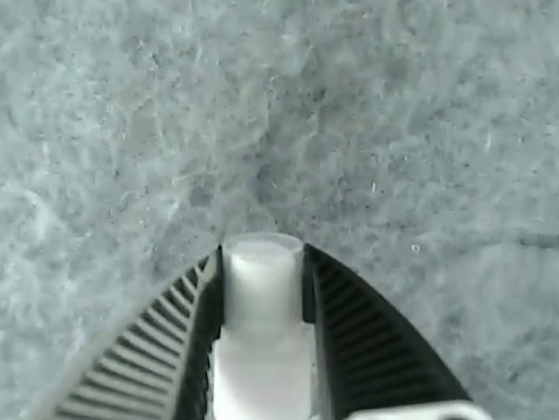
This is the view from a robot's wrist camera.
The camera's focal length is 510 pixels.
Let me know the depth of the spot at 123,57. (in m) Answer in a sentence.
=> The range from the camera to the spot at 123,57 is 0.173 m.
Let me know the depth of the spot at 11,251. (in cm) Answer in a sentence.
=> Looking through the camera, the spot at 11,251 is about 17.8 cm away.
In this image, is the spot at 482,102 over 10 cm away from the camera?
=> yep
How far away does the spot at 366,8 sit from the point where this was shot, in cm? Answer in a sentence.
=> From the lens, the spot at 366,8 is about 16.8 cm away.
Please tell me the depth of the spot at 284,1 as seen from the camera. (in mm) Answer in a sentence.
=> The distance from the camera to the spot at 284,1 is 170 mm.
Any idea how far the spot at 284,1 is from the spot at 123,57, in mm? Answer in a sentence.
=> Going straight from the spot at 284,1 to the spot at 123,57 covers 57 mm.
